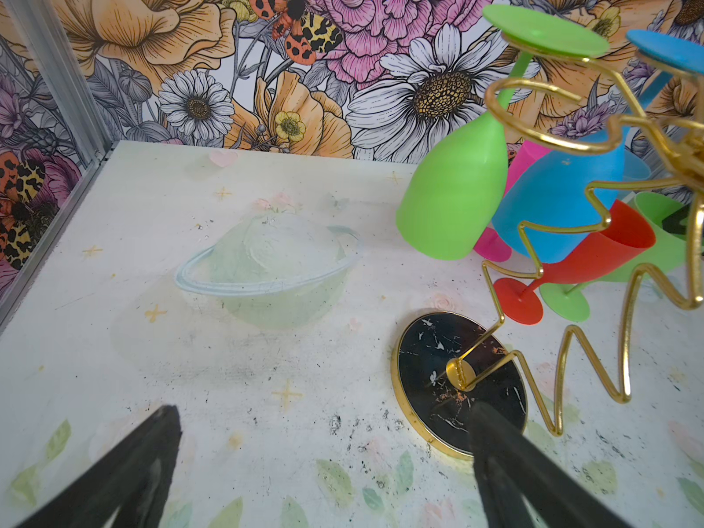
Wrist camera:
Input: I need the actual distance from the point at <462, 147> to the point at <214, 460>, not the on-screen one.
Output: 342 millimetres
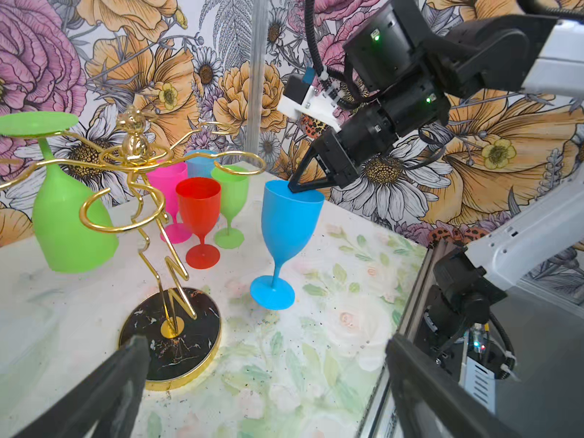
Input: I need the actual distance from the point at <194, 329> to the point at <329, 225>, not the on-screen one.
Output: 444 millimetres
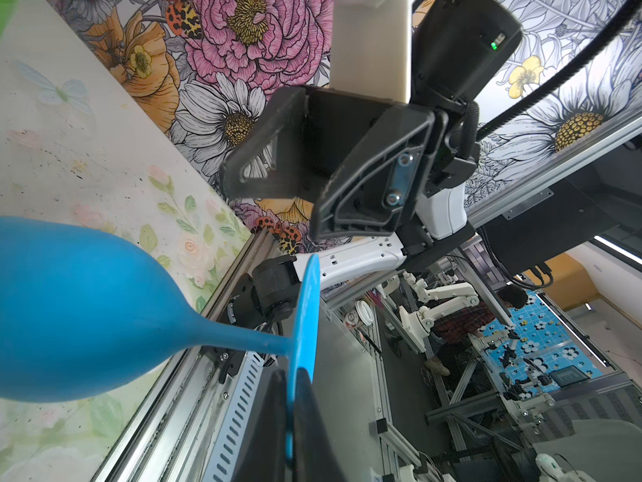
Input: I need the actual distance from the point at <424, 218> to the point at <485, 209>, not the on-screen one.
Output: 353 millimetres
